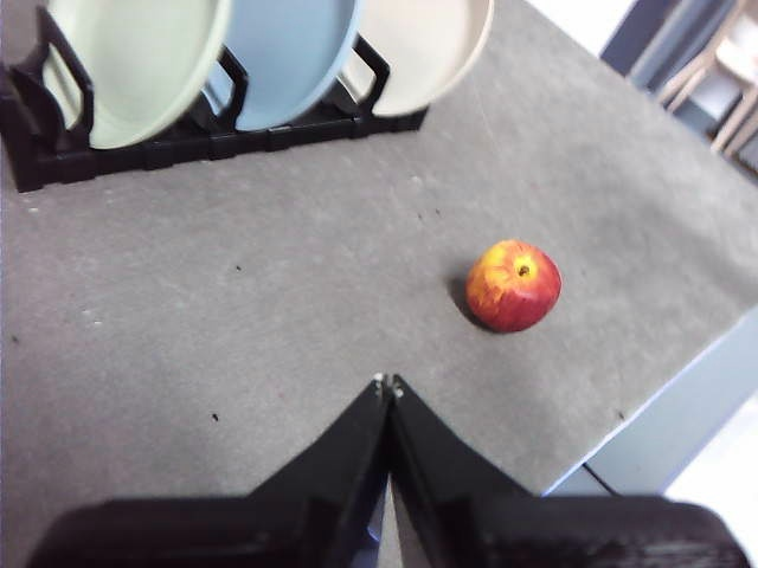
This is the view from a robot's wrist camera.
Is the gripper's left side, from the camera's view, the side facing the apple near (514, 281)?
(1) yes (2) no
(2)
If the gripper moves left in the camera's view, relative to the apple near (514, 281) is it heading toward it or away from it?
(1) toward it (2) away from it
(2)
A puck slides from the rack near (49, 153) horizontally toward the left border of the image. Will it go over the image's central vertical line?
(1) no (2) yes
(1)
